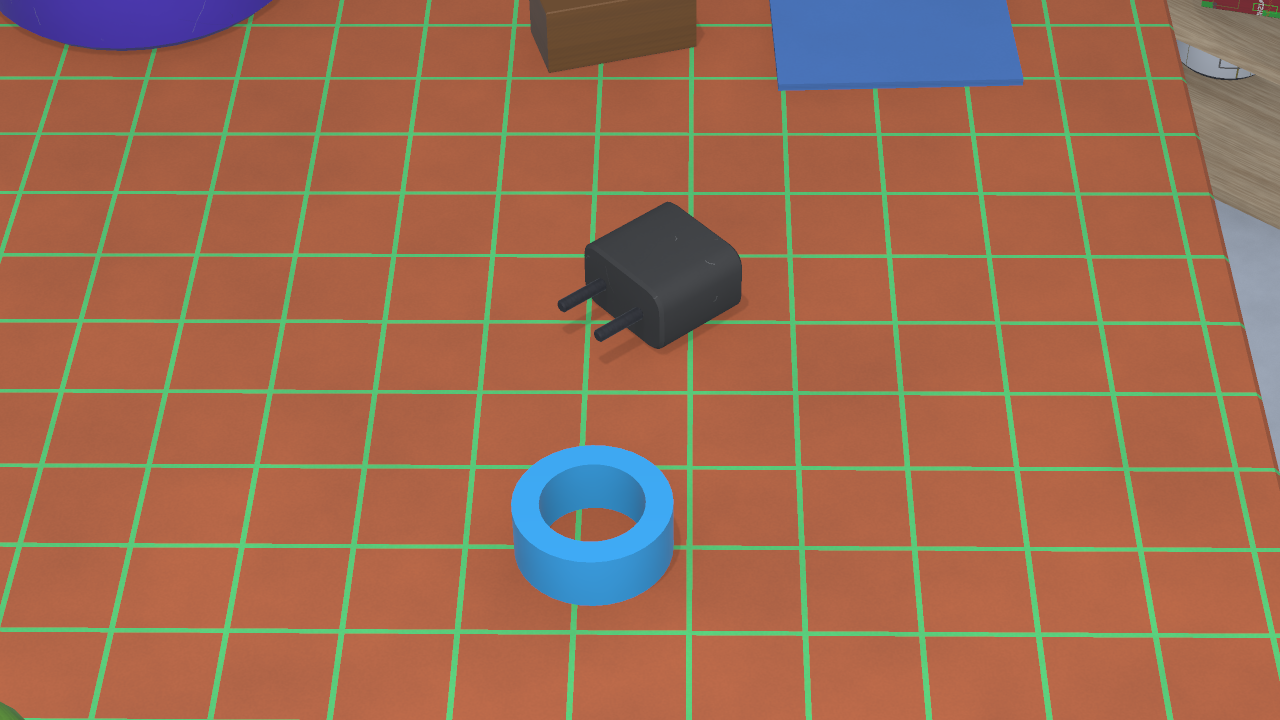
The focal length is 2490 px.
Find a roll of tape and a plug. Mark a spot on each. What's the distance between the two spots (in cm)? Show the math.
Roll of tape: at (595, 561), depth ≈ 72.7 cm
Plug: at (659, 276), depth ≈ 80.9 cm
Difference in the image plane ≈ 8.8 cm
Depth difference = 80.9 - 72.7 = 8.2 cm
Straight-line distance = √(difference in the image plane² + depth difference²) = √(8.8² + 8.2²) = 12.0 cm
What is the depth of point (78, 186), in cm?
88.8
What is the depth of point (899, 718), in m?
0.71
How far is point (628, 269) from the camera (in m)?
0.81
